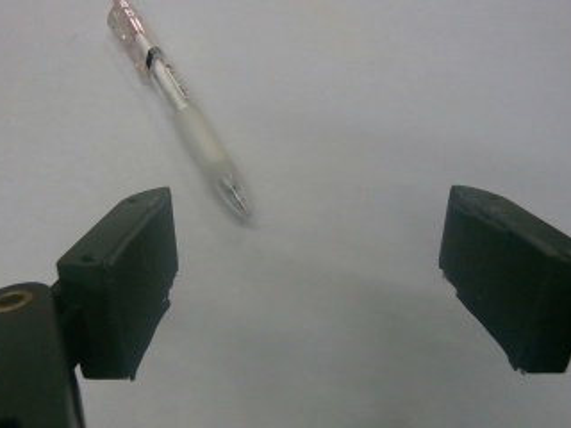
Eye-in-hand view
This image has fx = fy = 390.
Prompt: Is the pen @ column 181, row 113 in front of the spot at pixel column 511, row 261, as seen from the camera?
Response: no

Prompt: How far back from the lens is the spot at pixel column 498, row 384? No need to be exact.
Response: ~117 mm

Prompt: The spot at pixel column 18, row 72 vs the spot at pixel column 88, row 405: is the first one nearer the camera?
Response: no

